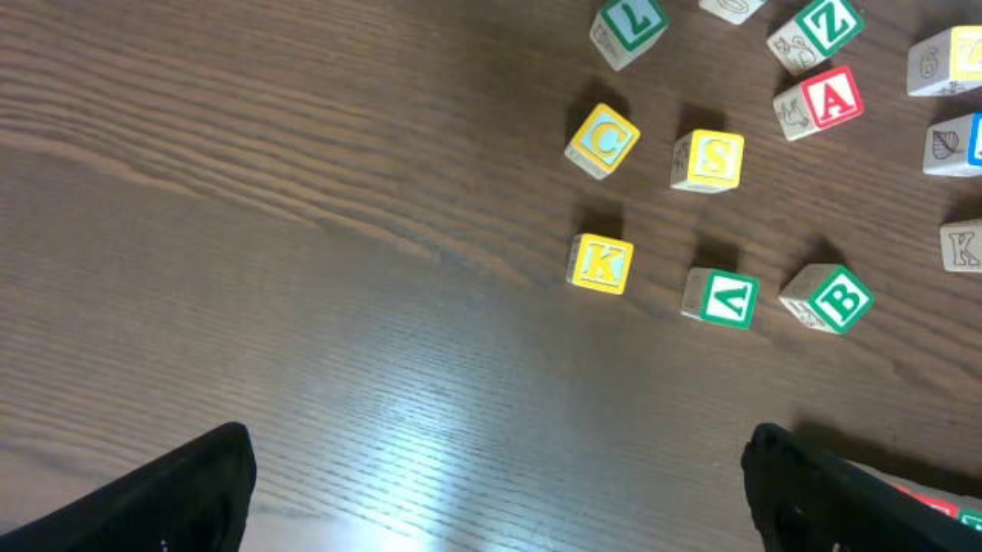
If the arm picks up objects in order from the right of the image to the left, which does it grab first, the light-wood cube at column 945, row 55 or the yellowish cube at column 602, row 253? the light-wood cube
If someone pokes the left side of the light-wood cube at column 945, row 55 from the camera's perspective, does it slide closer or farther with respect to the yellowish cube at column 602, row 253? farther
